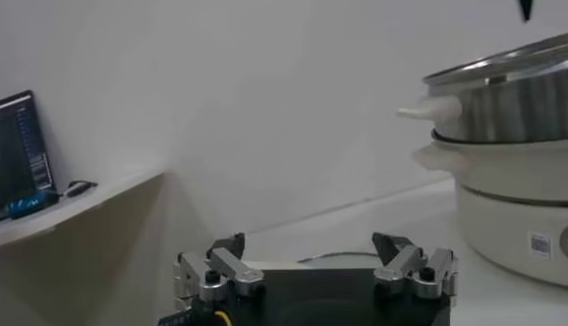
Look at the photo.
Give me the direct distance from the spot at pixel (98, 99) to the spot at pixel (455, 37).
[A] 73.4 centimetres [B] 151.5 centimetres

[A]

the camera and the spot at pixel (455, 37) less than 30 centimetres apart?
[A] Yes [B] No

[B]

At what distance from the camera does the spot at pixel (495, 30) appear?
[A] 59.4 centimetres [B] 20.4 centimetres [C] 34.8 centimetres

[A]

How far off is the spot at pixel (61, 30) from whoever took this picture?
[A] 67.8 centimetres [B] 47.9 centimetres

[A]

Find the distance between the spot at pixel (13, 259) and the camera.
[A] 36.7 centimetres [B] 80.3 centimetres

[B]

How much distance separates the camera from the spot at pixel (371, 54)?
[A] 28.3 centimetres [B] 62.4 centimetres [C] 42.0 centimetres [D] 19.1 centimetres

[B]

